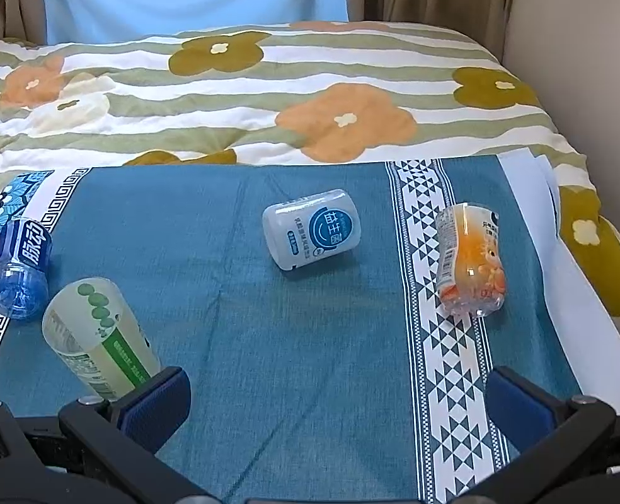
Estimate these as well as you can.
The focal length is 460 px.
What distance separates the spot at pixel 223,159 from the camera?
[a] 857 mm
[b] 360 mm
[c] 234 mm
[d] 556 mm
a
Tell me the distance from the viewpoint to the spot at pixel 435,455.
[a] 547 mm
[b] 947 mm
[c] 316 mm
c
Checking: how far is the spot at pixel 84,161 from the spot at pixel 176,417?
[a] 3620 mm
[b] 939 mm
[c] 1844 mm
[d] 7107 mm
b
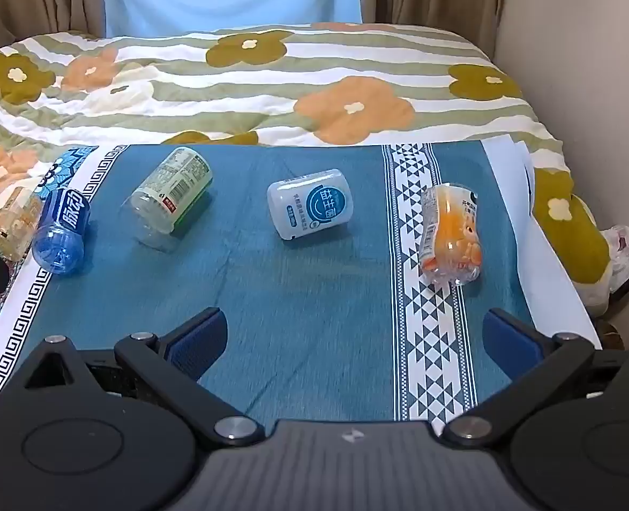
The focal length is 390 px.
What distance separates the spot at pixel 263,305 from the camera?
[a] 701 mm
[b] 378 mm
b
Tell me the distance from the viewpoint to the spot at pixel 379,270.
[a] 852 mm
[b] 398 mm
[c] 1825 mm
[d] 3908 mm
b
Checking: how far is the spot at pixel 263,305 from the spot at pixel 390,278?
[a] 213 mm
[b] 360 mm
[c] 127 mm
c
